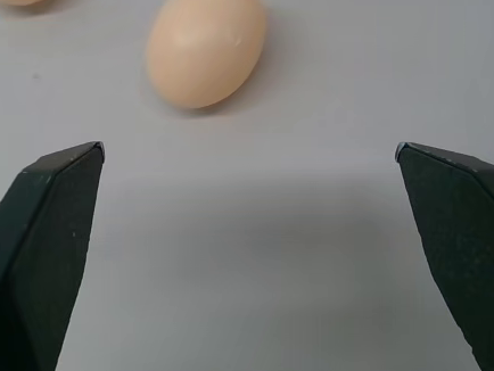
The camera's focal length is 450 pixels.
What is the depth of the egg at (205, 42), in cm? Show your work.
Real size ≈ 3.6 cm
Endpoints: (153, 25), (257, 59)
Apparent size = sqrt((257 - 153)^2 + (59 - 25)^2) = 109 px
Depth = focal length * real size / apparent size = 450 * 3.6 / 109 = 14.9 cm
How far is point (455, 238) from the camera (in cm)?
8.1
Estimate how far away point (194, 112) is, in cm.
16.0
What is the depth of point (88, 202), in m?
0.091
